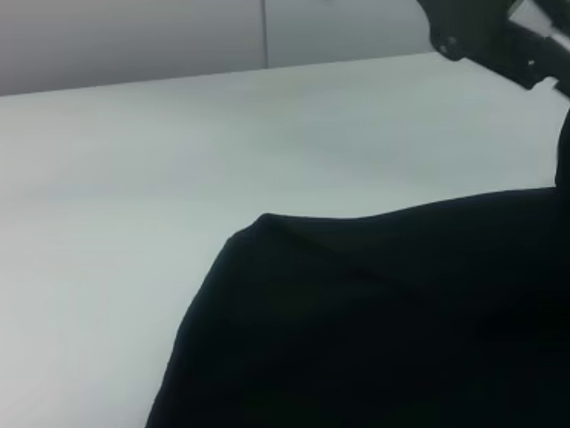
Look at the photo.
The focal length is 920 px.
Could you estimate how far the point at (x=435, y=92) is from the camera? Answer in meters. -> Estimated at 0.725 m.
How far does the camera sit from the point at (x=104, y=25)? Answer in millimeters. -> Roughly 808 mm from the viewpoint.
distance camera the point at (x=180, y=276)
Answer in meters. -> 0.480 m, roughly.
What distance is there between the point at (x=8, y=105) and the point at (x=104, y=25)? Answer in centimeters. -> Roughly 12.2 cm in a straight line.
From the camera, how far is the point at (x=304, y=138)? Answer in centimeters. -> That's 64.8 cm.
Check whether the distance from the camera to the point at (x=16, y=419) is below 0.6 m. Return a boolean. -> true
